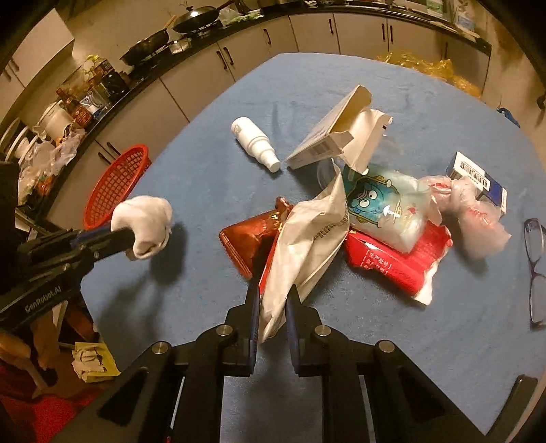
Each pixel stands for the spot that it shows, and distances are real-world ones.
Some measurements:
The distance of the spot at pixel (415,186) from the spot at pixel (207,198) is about 208 mm.
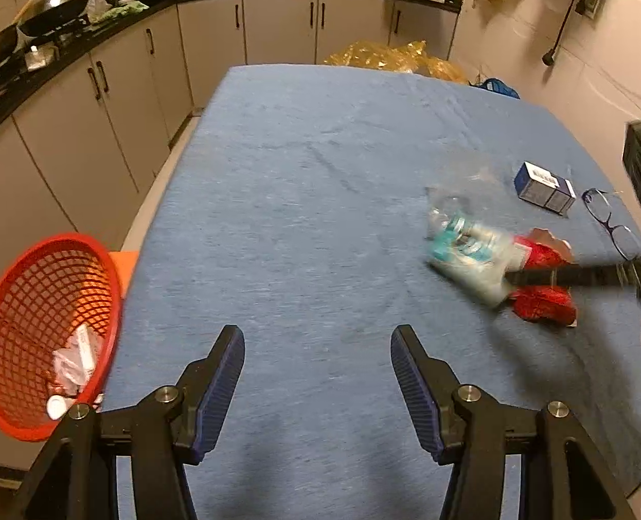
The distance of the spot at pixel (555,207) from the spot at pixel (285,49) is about 1543 mm.
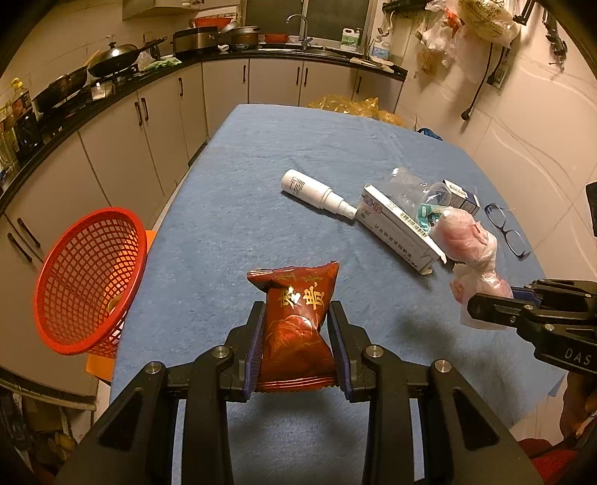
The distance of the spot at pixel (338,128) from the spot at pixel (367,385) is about 499 mm.
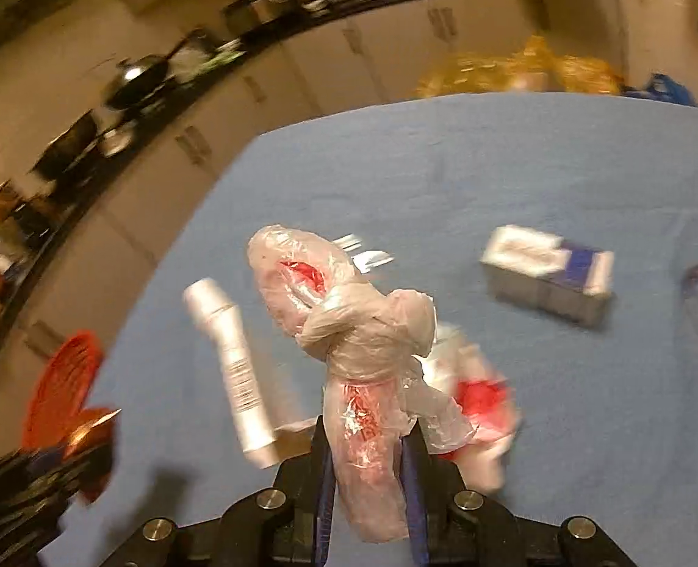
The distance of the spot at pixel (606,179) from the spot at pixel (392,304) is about 297 mm.
